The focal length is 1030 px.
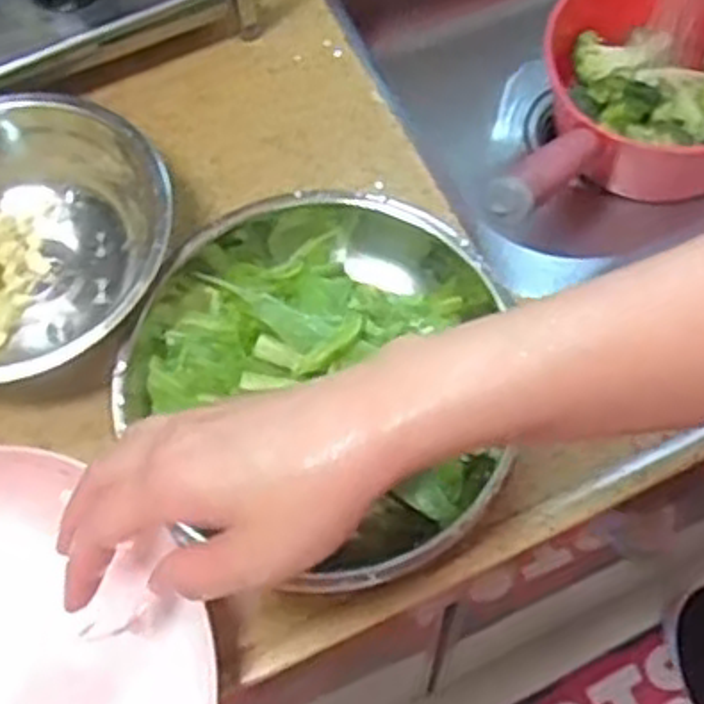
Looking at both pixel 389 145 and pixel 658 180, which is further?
pixel 658 180

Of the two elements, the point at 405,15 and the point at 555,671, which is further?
the point at 555,671

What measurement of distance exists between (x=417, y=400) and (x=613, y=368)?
61 millimetres

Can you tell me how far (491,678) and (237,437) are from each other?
3.031 ft

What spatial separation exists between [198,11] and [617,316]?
1.105 ft

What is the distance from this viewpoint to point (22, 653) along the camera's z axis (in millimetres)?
455

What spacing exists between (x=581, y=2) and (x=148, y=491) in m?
0.549

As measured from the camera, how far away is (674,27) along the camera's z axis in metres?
0.765

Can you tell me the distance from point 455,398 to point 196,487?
87 millimetres

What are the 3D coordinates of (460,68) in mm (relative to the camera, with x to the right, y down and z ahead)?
(90, -235, 830)

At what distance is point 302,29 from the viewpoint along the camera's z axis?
23.13 inches

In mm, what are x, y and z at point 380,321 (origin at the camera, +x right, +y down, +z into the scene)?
(13, -15, 479)

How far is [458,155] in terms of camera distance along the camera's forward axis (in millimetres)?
831

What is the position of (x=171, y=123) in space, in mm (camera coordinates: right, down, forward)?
(-101, -128, 565)

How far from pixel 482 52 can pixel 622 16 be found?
11.7 cm

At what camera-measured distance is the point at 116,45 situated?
0.555 metres

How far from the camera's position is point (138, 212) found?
529 millimetres

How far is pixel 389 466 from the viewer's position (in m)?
0.332

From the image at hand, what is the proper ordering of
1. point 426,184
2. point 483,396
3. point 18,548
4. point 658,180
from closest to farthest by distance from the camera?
point 483,396, point 18,548, point 426,184, point 658,180

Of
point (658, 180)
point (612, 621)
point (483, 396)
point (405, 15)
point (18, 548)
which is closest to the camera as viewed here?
point (483, 396)

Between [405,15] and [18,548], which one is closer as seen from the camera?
[18,548]

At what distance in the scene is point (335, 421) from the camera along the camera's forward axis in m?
0.330

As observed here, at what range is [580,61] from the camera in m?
0.777
